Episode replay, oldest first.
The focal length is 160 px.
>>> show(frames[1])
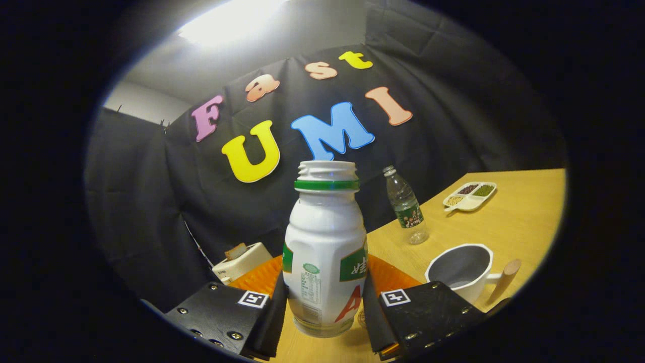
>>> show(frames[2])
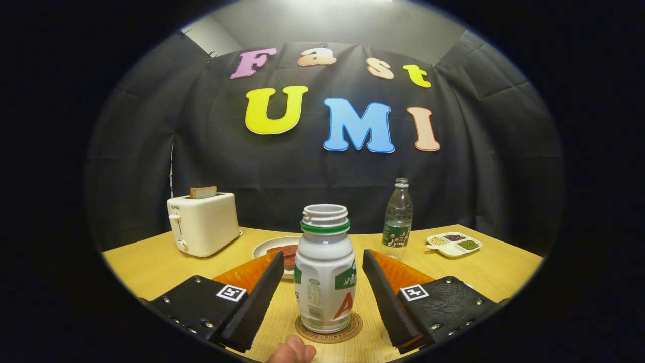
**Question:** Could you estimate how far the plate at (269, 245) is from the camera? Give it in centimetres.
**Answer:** 37.7

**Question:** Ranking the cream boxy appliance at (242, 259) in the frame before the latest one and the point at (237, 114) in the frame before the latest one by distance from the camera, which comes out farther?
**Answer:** point at (237, 114) in the frame before the latest one

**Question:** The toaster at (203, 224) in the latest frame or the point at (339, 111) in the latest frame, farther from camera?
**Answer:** point at (339, 111) in the latest frame

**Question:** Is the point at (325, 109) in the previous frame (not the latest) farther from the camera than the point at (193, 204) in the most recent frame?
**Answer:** Yes.

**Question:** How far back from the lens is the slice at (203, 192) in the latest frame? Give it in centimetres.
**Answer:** 36.3

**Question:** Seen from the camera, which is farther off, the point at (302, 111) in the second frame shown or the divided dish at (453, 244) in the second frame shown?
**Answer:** point at (302, 111) in the second frame shown

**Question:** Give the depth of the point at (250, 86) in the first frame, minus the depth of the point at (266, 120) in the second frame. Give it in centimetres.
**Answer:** 12.6

